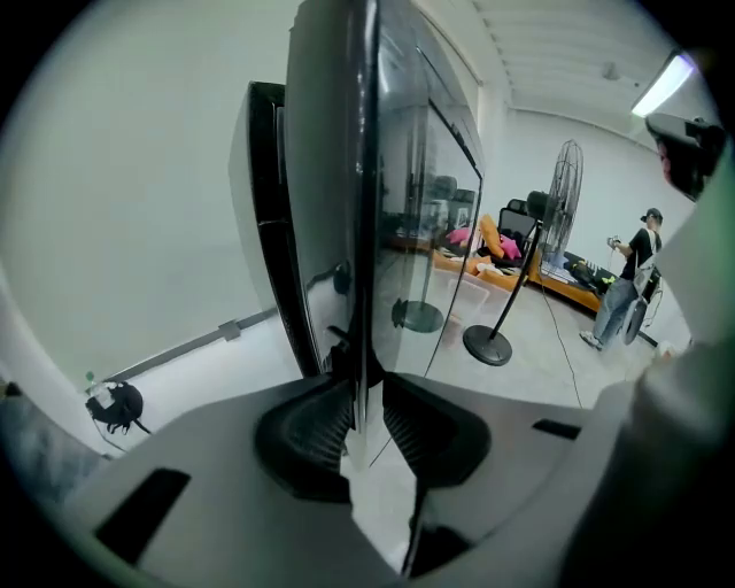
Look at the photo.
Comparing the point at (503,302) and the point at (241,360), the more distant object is the point at (503,302).
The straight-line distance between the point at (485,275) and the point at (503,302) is 33 cm.
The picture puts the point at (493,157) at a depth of 145 cm.
